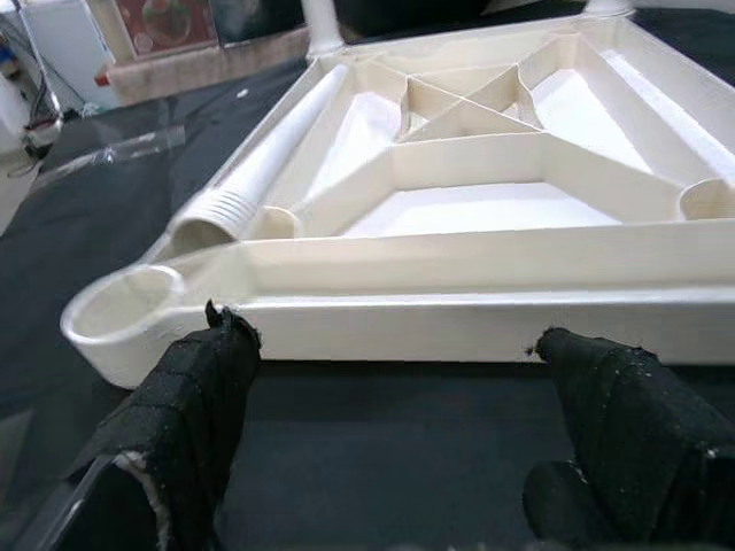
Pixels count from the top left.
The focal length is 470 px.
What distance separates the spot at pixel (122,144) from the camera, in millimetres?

532 mm

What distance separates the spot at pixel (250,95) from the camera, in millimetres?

608 mm

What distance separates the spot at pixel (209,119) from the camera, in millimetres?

551 mm

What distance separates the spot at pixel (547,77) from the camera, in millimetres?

406 mm

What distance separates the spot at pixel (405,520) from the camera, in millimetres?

155 mm

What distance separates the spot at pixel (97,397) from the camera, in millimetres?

227 mm

